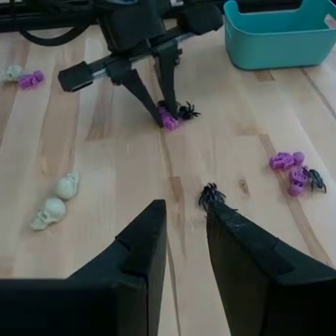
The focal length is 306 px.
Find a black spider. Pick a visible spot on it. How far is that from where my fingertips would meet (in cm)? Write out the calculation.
Where the fingertips would meet: pixel (194, 218), depth ~ 10.9 cm
Black spider: pixel (211, 194), depth ~ 29.4 cm
Ahead = object depth - fingertip depth = 29.4 - 10.9 = 18.5 cm
Right of the fingertips ~ 3.4 cm
Down from the fingertips ~ 0.9 cm
Straight-line distance = sqrt(ahead**2 + right**2 + down**2) = sqrt(18.5**2 + 3.4**2 + 0.9**2) = 18.8 cm
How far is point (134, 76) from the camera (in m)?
0.321
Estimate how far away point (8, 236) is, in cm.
27.2
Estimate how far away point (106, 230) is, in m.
0.275
